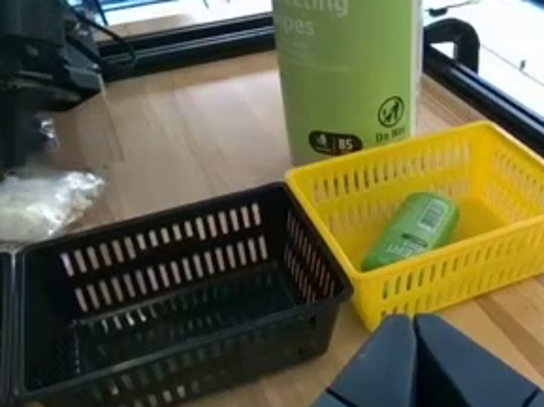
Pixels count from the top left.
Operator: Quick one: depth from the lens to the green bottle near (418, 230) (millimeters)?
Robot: 377 millimeters
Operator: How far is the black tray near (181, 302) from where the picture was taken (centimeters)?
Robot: 36.8 centimeters
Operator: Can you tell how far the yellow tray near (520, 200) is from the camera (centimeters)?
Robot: 40.1 centimeters
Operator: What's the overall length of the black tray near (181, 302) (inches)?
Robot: 6.0 inches
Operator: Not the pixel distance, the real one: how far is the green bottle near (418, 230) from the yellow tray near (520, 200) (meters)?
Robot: 0.075 meters
